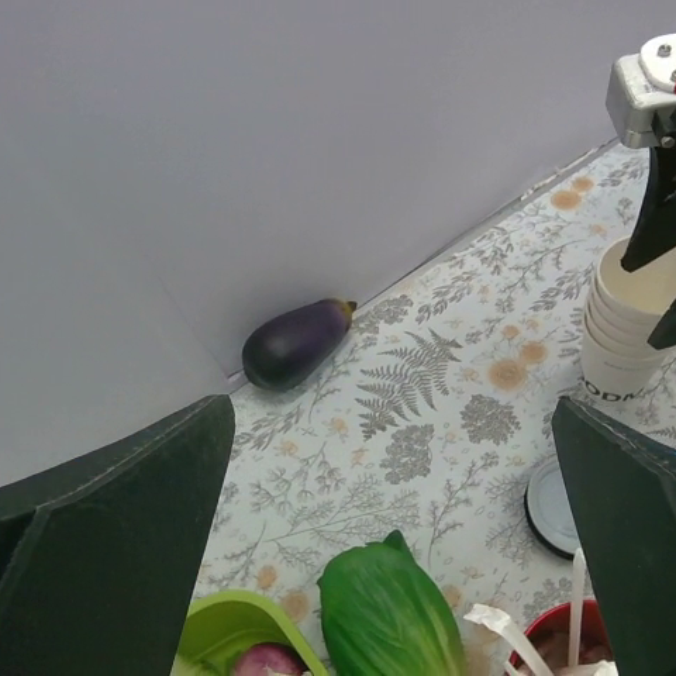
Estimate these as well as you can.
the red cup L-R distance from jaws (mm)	101 right
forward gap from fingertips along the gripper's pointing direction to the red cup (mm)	6
